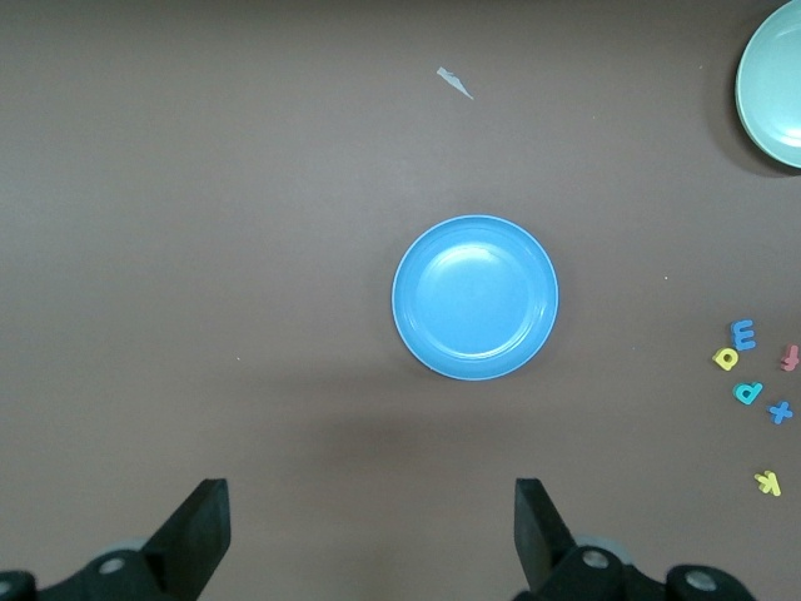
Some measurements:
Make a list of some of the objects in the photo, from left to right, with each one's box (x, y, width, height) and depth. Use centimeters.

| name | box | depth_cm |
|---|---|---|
| blue plate | [392, 215, 166, 166] | 59.1 |
| blue plate | [736, 0, 65, 168] | 56.5 |
| blue letter X | [768, 401, 25, 23] | 60.7 |

